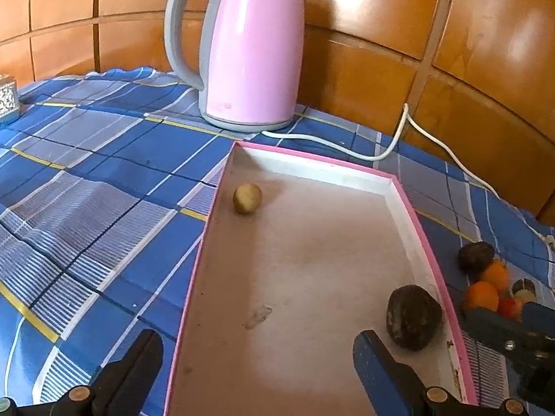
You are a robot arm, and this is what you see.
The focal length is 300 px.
Is the small pale round fruit @ (x=247, y=199) too wide for the fingers, given they open to 0.051 metres? No.
What vertical direction in the picture is the small pale round fruit @ (x=247, y=199) from the pink kettle, up or down? Down.
